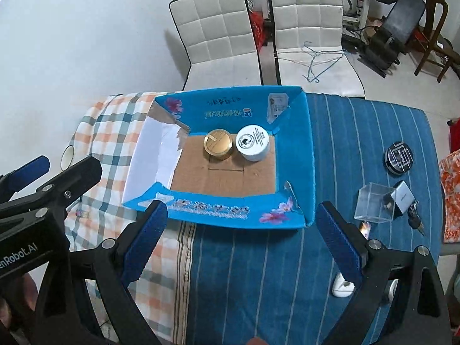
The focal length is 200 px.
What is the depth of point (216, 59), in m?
1.044
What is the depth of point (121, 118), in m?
0.544
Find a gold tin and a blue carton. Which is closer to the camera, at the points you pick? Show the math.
Gold tin: pixel (218, 144), depth: about 41.8 cm
Blue carton: pixel (293, 154), depth: about 34.1 cm
Comparison: 34.1 < 41.8
Answer: blue carton
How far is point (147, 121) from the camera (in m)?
0.390
